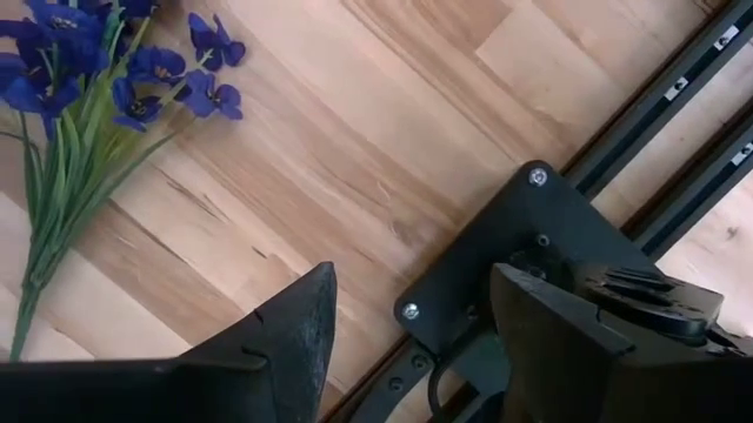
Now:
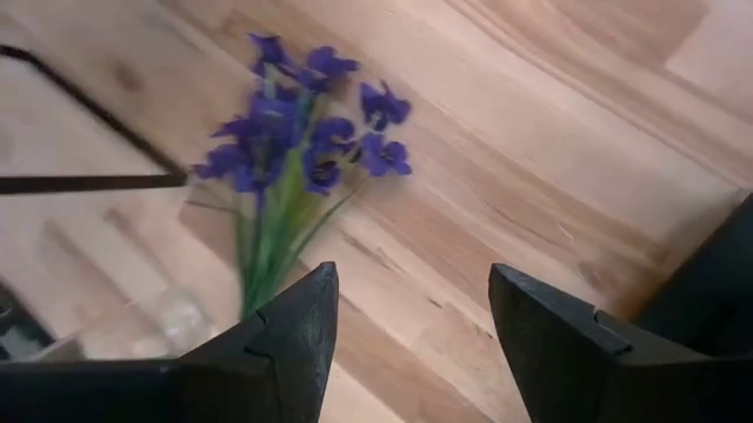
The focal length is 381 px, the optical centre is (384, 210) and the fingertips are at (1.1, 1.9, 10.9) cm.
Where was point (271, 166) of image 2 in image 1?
[65, 86]
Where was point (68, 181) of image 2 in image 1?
out of view
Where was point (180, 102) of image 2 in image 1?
out of view
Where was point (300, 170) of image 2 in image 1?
[111, 99]
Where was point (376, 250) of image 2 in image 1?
[200, 195]
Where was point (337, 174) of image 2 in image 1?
[157, 109]
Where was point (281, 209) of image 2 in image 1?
[87, 140]
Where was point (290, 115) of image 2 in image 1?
[88, 29]
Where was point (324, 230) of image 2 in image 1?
[141, 170]
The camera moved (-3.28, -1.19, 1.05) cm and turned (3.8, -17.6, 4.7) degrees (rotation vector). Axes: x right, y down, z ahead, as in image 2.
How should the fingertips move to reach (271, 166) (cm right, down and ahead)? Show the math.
Same point in image 1: (65, 86)
Lens distortion: small
Without the rotation = (65, 86) rotated by (-3.8, 17.6, -4.7) degrees = (224, 149)
Disparity in x = 224 - 271 = -47 px
Pixels from centre = 224 - 384 = -160 px
Depth = (focal length * move right - pixels from centre * move ahead) / disparity = (381 * (-3.28) - (-160) * 1.05) / (-47) = (-1249.68 - (-168)) / (-47) = -1081.68 / (-47) = 23.0 cm
Right of the camera = (x - centre x) * depth / focal length = (271 - 384) * 23.0 / 381 = -6.8 cm
Down from the camera = (y - centre y) * depth / focal length = (166 - 210) * 23.0 / 381 = -2.7 cm
From the fingertips = (right, down, depth) - fingertips = (-6.8, -2.7, 23.0) - (1.1, 1.9, 10.9) = (-7.9, -4.6, 12.1) cm
Would closing now pinch that exact spot? no
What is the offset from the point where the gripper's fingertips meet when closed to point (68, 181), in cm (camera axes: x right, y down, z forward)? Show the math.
Same point in image 1: out of view, so can't triangulate
Depth ≈ 21.1 cm
Right of the camera ≈ -17.8 cm
Down from the camera ≈ -1.7 cm
From the fingertips = (right, down, depth) - fingertips = (-17.8, -1.7, 21.1) - (1.1, 1.9, 10.9) = (-18.9, -3.6, 10.2) cm
Would closing now pinch that exact spot? no
